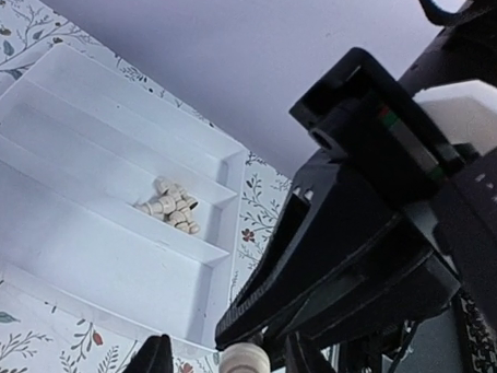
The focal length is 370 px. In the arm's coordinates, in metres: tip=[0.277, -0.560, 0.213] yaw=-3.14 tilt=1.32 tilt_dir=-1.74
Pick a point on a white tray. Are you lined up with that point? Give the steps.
White tray: at (36, 191)
Spot straight below the gripper: (229, 350)
Offset right in the image ≈ -0.079 m
Offset up in the image ≈ 0.170 m
Image right, in the arm's axes = (cos(yaw), sin(yaw)) = (cos(-3.14), sin(-3.14)) = (-1.000, -0.002)
Image up, in the arm's axes = (-sin(yaw), cos(yaw)) = (0.002, -1.000)
Move = offset right * image right + offset up * image up = -0.079 * (-1.000, -0.002) + 0.170 * (0.002, -1.000) = (0.079, -0.170) m
Goal = tip + move = (0.277, -0.560) + (0.079, -0.170) = (0.356, -0.730) m
Distance to move = sqrt(0.079^2 + (-0.170)^2) = 0.187 m
Lined up (within 0.02 m)? 0.187 >= 0.02, so no
